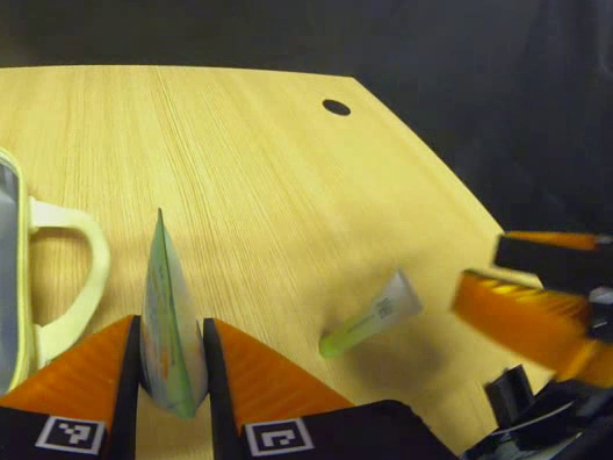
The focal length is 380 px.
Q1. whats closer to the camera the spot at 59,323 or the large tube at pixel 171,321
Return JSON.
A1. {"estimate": "large tube at pixel 171,321"}

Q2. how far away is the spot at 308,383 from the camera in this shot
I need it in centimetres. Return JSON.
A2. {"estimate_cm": 10.5}

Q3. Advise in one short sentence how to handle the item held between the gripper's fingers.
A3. Grip it gently so that its contents aren't squeezed out.

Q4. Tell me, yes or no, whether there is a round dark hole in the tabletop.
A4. Yes, near the far edge.

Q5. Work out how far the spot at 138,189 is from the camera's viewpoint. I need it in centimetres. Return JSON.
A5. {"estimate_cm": 37.4}

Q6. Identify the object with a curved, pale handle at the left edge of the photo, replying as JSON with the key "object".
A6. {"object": "container with a handle"}

